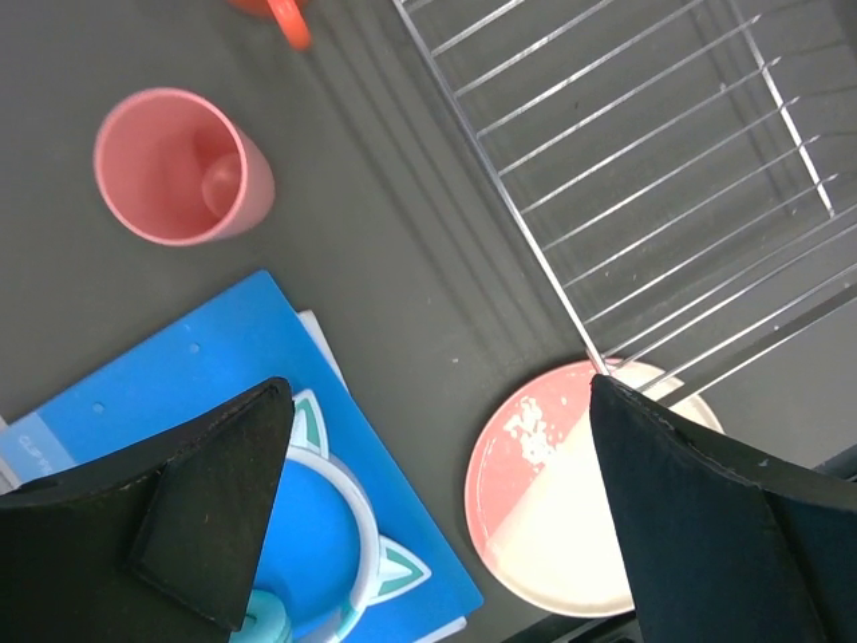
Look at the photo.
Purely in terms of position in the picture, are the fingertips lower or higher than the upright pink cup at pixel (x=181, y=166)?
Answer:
lower
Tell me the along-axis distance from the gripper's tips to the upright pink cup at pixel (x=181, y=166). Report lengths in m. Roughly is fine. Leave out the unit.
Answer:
0.21
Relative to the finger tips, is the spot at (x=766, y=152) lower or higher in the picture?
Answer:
higher
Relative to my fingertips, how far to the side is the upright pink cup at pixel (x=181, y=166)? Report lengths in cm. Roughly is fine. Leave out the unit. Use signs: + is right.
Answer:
-17
